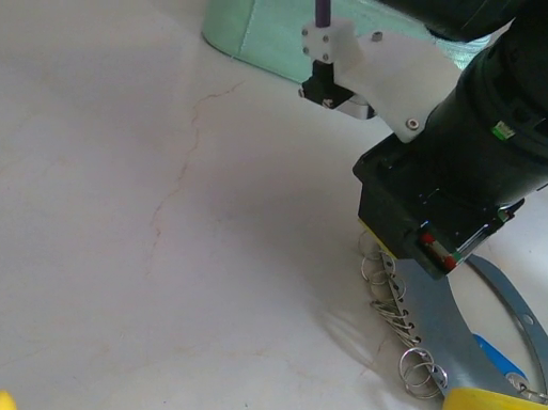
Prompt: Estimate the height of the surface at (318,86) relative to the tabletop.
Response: Relative to the tabletop, the height of the surface at (318,86) is 9.9 centimetres.

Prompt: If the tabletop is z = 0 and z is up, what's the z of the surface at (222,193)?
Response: The surface at (222,193) is 0.0 centimetres above the tabletop.

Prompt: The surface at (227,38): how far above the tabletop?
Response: Measured up from the tabletop, the surface at (227,38) is at 1.7 centimetres.

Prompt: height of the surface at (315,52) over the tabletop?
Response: Relative to the tabletop, the height of the surface at (315,52) is 11.5 centimetres.

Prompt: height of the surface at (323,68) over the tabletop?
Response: The surface at (323,68) is 10.9 centimetres above the tabletop.

